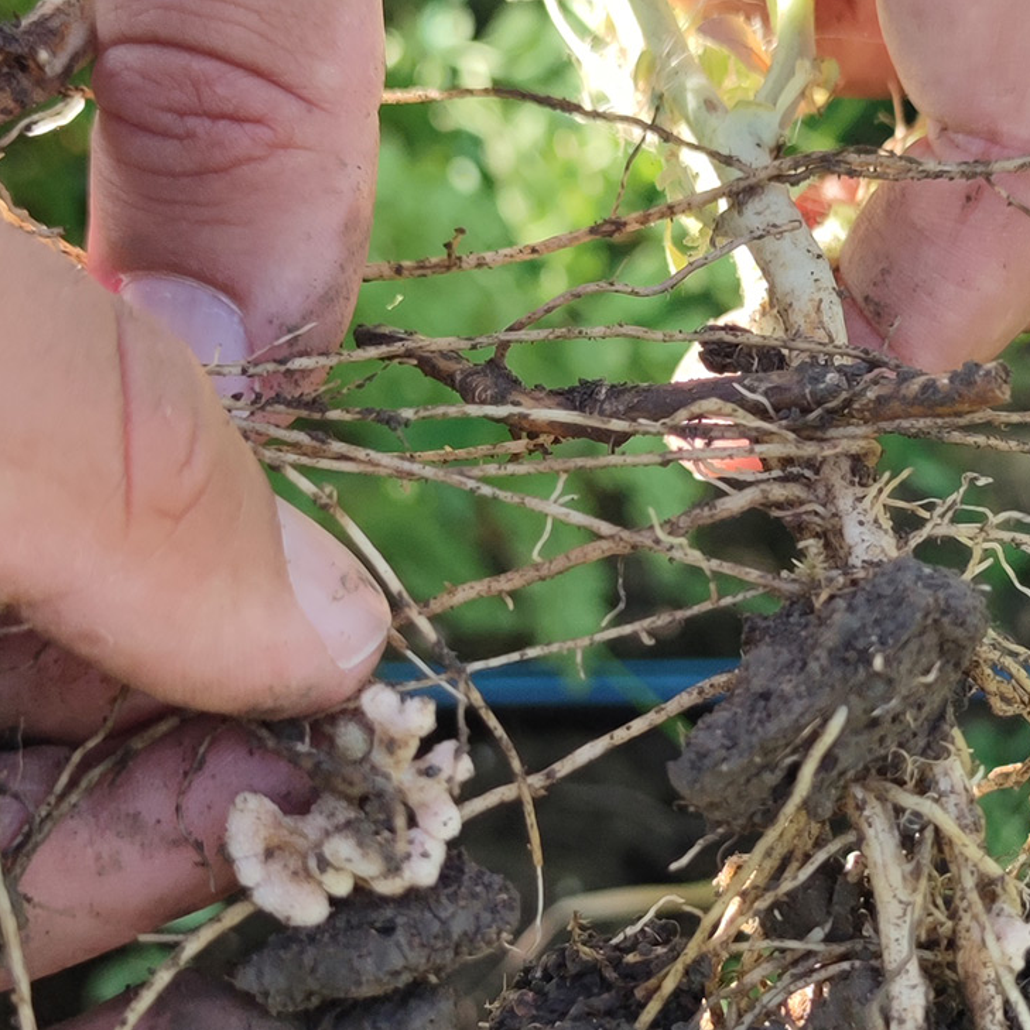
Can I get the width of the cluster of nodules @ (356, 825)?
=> 1.5 centimeters wide.
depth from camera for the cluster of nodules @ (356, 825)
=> Close to 11.5 centimeters.
